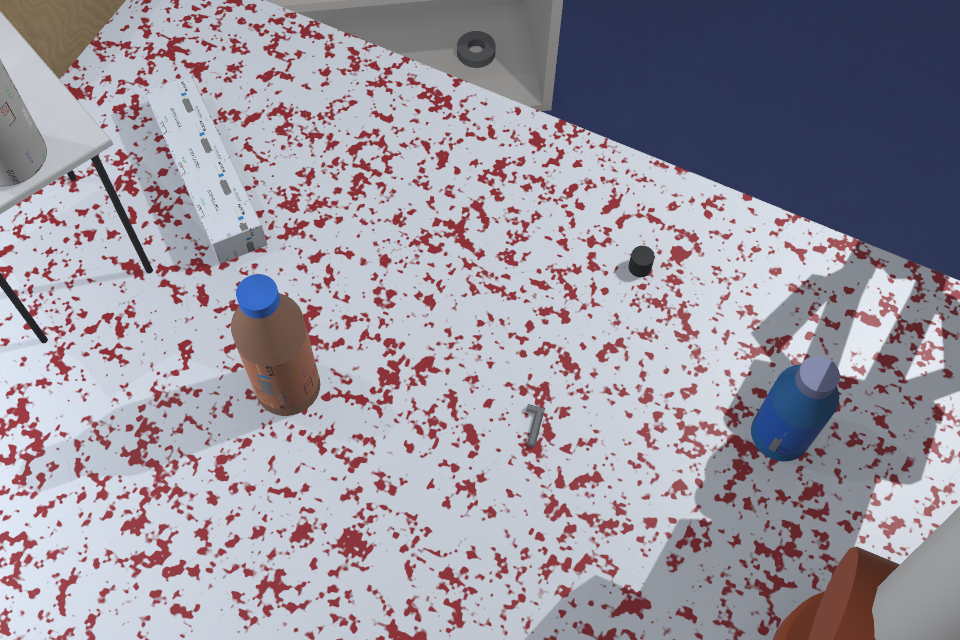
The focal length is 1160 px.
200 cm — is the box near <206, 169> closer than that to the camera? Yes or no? Yes.
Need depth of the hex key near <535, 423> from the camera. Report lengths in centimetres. 97.1
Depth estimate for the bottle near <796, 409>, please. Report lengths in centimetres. 88.8
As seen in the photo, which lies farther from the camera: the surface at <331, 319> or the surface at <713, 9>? surface at <713, 9>
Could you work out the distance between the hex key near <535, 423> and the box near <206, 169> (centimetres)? 37.6
